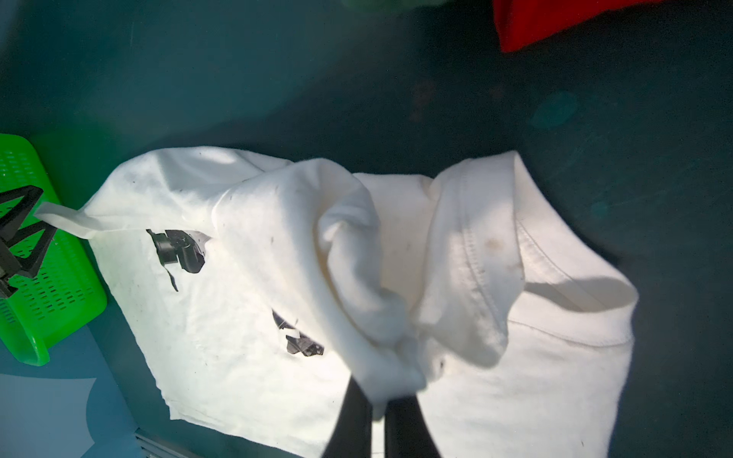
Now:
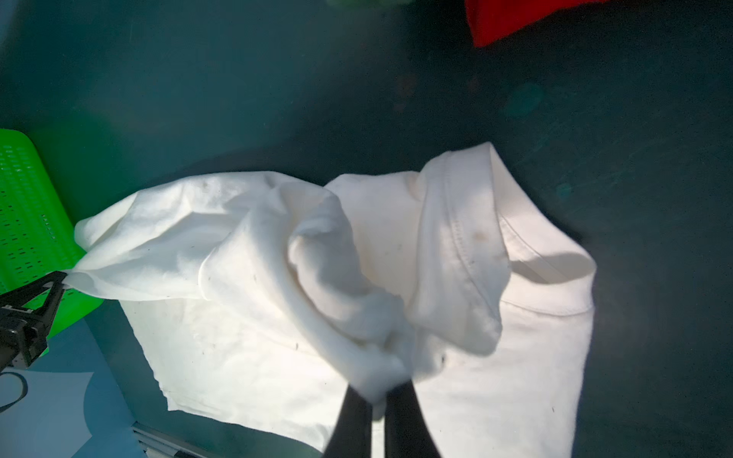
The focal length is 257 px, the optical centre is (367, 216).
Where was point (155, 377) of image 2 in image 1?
[157, 385]
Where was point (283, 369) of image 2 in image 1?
[288, 384]
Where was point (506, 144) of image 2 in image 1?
[534, 156]
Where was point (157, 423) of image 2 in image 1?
[159, 431]
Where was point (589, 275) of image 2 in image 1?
[629, 304]
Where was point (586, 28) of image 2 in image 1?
[631, 31]
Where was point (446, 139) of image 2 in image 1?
[468, 151]
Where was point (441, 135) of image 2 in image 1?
[462, 147]
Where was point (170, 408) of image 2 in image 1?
[172, 417]
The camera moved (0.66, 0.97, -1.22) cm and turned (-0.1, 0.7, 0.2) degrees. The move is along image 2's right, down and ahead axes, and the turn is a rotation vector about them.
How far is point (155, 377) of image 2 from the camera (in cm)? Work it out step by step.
Match in image 1: (157, 385)
Lens distortion: small, but non-square pixels can throw off triangulation
Depth by eye: about 47.1 cm
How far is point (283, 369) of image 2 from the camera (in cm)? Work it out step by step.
Match in image 1: (288, 384)
Lens distortion: small, but non-square pixels can throw off triangulation
Depth by eye: about 29.9 cm
